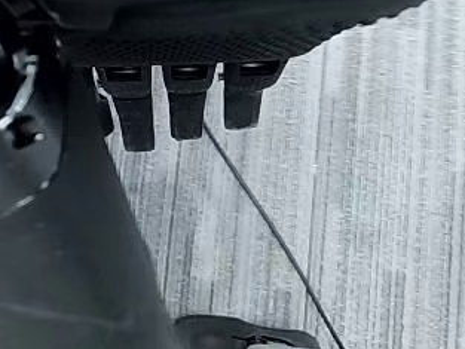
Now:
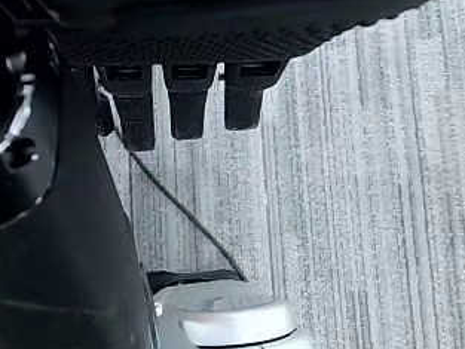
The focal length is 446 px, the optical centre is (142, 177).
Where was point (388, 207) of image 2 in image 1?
[439, 193]
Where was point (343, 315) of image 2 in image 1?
[378, 295]
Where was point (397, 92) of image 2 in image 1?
[464, 81]
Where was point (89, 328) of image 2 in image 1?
on the gripper
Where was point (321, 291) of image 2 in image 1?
[358, 268]
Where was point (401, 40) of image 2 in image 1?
out of view
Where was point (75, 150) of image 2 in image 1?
on the gripper
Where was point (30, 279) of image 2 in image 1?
on the gripper
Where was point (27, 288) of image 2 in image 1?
on the gripper
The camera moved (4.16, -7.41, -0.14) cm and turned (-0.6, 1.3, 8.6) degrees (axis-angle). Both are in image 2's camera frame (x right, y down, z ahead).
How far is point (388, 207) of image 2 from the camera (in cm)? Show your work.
Same point in image 1: (439, 193)
Lens distortion: small
Corrected for the turn = (439, 193) rotated by (0.6, -1.3, -8.6) degrees = (423, 145)
Disparity in y = 145 - 207 = -62 px
Pixels from centre = 145 - 177 = -32 px
Depth = (focal length * move down - pixels from centre * move ahead) / disparity = (446 * (-7.41) - (-32) * (-0.14)) / (-62) = (-3304.86 - 4.48) / (-62) = -3309.34 / (-62) = 53.4 cm
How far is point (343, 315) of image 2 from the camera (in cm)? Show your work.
Same point in image 1: (378, 295)
Lens distortion: small
Corrected for the turn = (378, 295) rotated by (0.6, -1.3, -8.6) degrees = (379, 253)
Disparity in y = 253 - 315 = -62 px
Pixels from centre = 253 - 177 = 76 px
Depth = (focal length * move down - pixels from centre * move ahead) / disparity = (446 * (-7.41) - 76 * (-0.14)) / (-62) = (-3304.86 - (-10.64)) / (-62) = -3294.22 / (-62) = 53.1 cm
